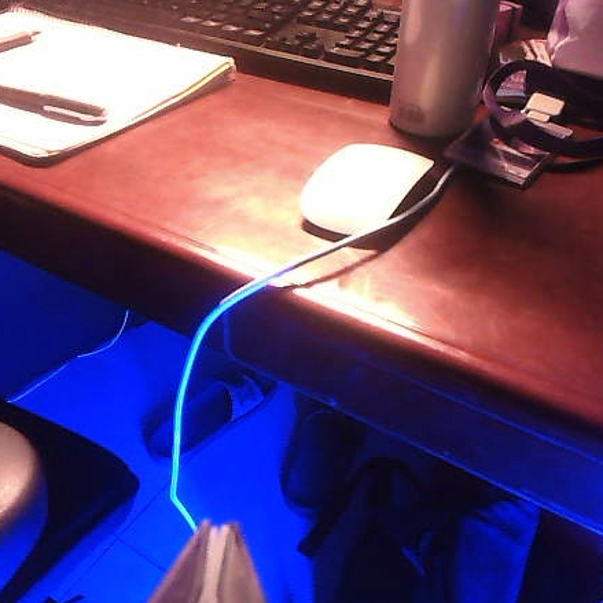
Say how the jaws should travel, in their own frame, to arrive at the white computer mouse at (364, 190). Right by 5.8 cm, down by 5.5 cm, forward by 29.4 cm
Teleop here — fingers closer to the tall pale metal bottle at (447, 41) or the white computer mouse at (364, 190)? The white computer mouse
